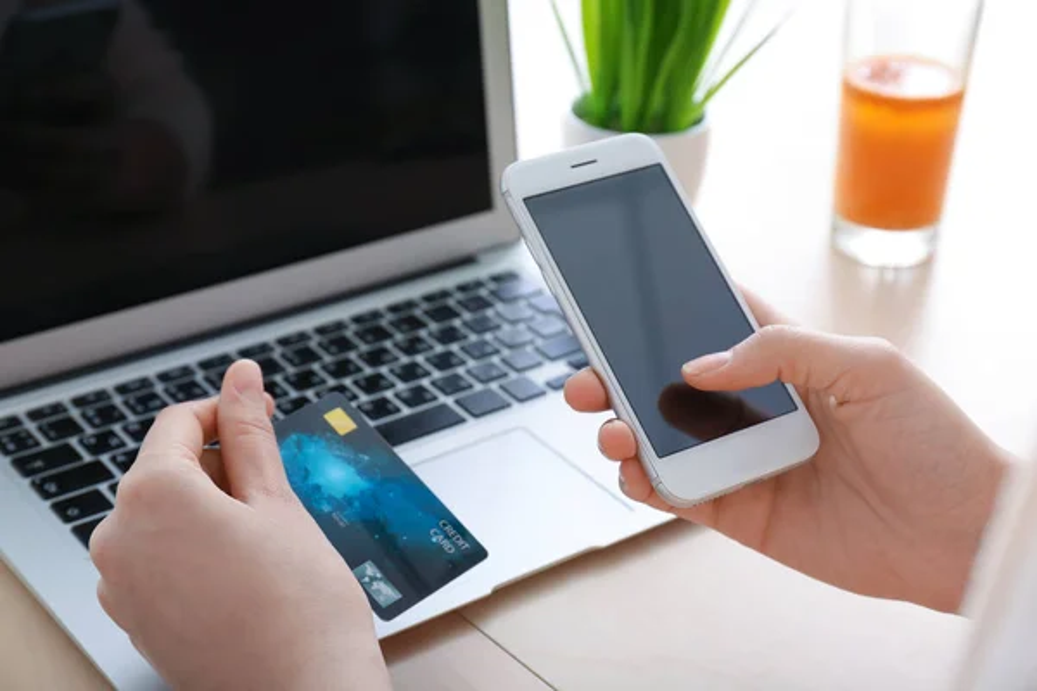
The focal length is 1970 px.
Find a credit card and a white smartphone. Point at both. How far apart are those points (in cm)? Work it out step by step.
Credit card: at (374, 507), depth ≈ 72.1 cm
White smartphone: at (654, 315), depth ≈ 73.0 cm
Offset in the image plane ≈ 12.5 cm
Depth offset = 73.0 − 72.1 = 0.9 cm
Straight-line distance = √(offset in the image plane² + depth offset²) = √(12.5² + 0.9²) = 12.5 cm
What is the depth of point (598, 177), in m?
0.756
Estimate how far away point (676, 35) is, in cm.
92.5
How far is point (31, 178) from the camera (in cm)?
79.2
